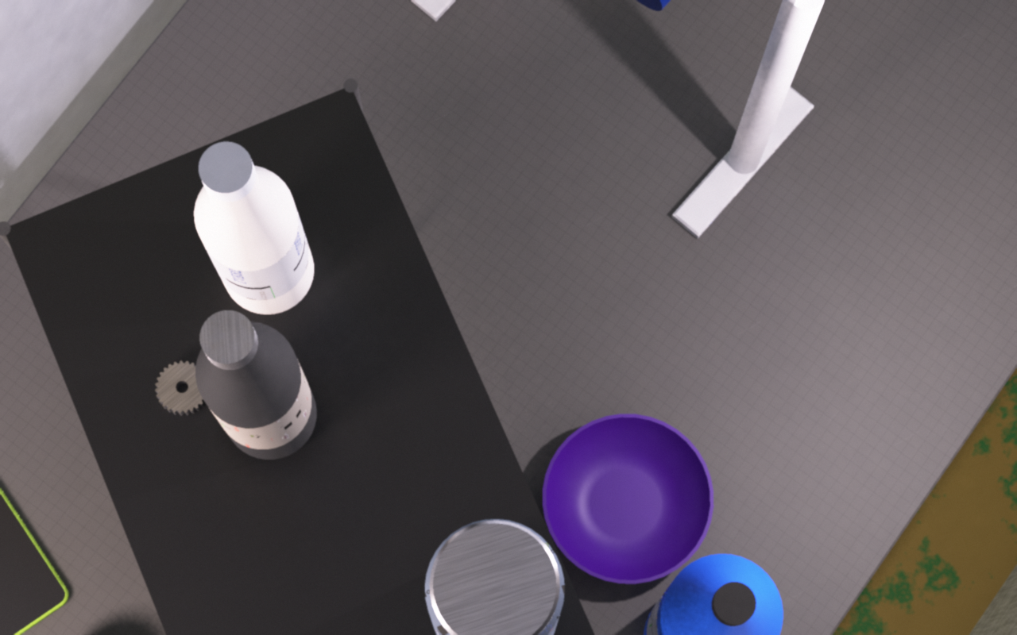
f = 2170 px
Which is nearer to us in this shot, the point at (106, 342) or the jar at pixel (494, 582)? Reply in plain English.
the jar at pixel (494, 582)
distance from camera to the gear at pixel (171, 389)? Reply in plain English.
That's 4.6 feet.
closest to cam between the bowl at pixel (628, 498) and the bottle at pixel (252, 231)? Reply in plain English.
The bottle.
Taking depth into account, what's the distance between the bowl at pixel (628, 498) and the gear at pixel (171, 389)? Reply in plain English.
Around 1.8 feet, point to point.
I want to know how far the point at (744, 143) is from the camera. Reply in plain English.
Approximately 6.0 feet.
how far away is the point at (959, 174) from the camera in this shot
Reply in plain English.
It's roughly 6.3 feet from the lens.
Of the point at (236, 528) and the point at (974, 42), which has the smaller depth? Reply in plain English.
The nearer one is the point at (236, 528).
